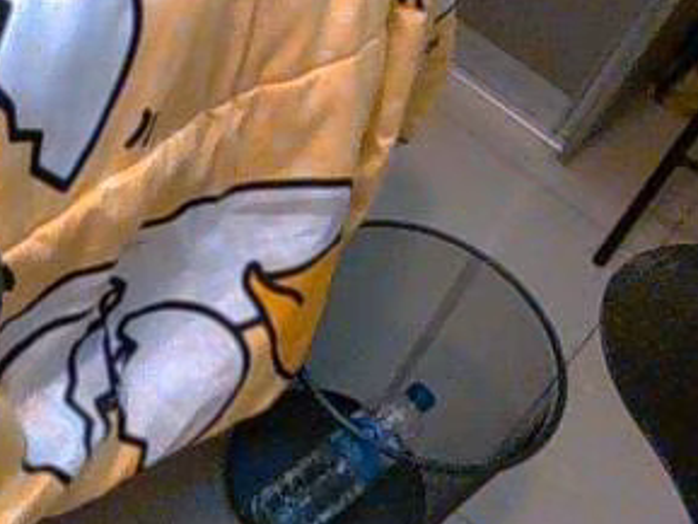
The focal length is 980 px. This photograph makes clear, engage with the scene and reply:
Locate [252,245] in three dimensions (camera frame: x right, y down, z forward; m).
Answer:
(-0.062, -0.011, 0.615)

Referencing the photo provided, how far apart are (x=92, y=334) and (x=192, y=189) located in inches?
4.06

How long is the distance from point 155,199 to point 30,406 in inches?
5.24

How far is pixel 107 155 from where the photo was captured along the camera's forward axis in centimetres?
47.3

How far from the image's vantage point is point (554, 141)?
142.8 centimetres

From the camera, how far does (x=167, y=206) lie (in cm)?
54.3

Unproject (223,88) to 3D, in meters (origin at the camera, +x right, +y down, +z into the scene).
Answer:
(-0.070, -0.096, 0.533)

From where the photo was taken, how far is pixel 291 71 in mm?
568

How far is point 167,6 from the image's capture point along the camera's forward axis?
0.47m

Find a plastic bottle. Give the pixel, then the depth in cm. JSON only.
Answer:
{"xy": [336, 472], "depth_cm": 90.9}

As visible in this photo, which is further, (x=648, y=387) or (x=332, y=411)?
(x=332, y=411)

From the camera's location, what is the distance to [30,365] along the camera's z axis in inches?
20.41

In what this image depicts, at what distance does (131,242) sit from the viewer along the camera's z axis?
21.32 inches

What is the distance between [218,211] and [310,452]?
0.38m

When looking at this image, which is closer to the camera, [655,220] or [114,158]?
[114,158]

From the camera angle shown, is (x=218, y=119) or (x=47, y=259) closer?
(x=47, y=259)

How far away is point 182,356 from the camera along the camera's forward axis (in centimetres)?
61.4

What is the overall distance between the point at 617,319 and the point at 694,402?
14 millimetres
